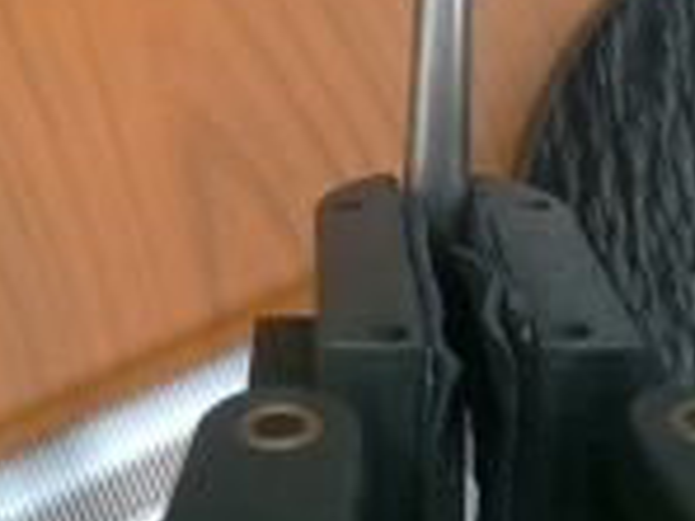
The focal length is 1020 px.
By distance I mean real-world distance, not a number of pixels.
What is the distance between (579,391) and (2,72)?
18.4 centimetres

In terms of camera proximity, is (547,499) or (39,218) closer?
(547,499)

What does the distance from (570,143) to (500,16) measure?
0.05 m

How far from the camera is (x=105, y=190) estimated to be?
22.3 centimetres

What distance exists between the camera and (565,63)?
0.679ft

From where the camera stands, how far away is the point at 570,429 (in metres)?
0.08

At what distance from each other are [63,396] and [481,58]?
4.74 inches

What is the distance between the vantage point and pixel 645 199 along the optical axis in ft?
0.70

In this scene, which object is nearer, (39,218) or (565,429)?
(565,429)

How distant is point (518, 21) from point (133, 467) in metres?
0.13

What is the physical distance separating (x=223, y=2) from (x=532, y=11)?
0.242 feet

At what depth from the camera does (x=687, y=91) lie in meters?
0.22

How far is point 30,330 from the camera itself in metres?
0.22

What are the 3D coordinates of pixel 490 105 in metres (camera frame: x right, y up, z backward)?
(0.033, 0.036, -0.236)

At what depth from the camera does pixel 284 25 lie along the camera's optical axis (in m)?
0.23

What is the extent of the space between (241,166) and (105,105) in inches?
1.33

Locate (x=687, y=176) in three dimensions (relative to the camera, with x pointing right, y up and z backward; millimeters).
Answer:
(72, 18, -216)

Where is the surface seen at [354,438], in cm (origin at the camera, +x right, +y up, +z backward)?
(0.1, -1.2, -7.1)

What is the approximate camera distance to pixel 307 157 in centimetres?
22.9

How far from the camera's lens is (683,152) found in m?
0.22

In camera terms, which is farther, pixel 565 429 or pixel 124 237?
pixel 124 237
